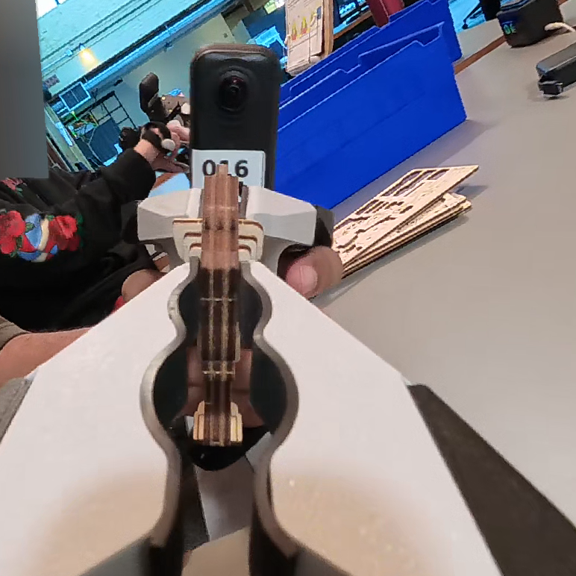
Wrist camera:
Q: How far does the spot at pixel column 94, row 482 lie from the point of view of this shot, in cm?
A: 7.3 cm.
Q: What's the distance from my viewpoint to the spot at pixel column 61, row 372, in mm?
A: 91 mm or so.
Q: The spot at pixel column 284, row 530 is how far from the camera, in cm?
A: Roughly 7.1 cm.
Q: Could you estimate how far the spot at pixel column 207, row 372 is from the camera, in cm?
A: About 14.0 cm from the camera.
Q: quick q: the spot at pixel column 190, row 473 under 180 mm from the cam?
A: no
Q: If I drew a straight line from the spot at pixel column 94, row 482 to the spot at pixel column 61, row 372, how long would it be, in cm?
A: It comes to 2.4 cm.
